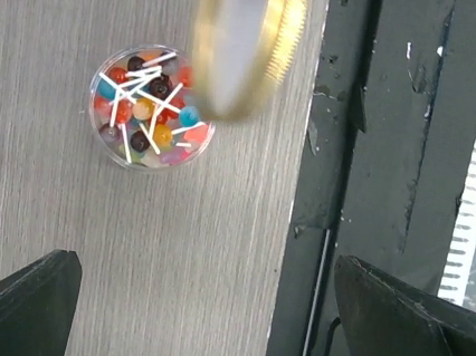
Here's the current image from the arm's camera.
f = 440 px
**Give the depth of the gold lid relative to the camera. (in meters)**
0.145 m from the camera.

**What's the horizontal offset of the gold lid from the tool tip in this view? (in meters)**
Should be 0.016 m to the right.

